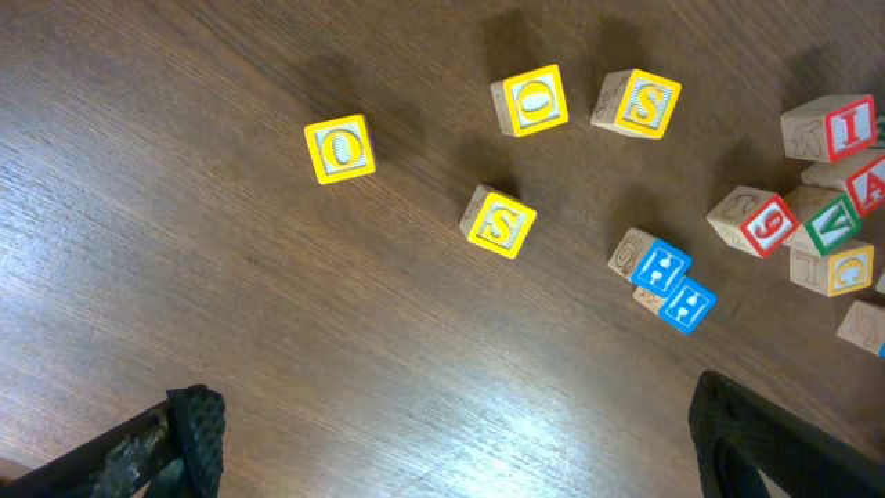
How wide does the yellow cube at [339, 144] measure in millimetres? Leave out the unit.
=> 30
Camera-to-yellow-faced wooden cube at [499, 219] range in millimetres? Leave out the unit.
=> 250
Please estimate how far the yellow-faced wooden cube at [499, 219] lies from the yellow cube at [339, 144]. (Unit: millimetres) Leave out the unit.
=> 94
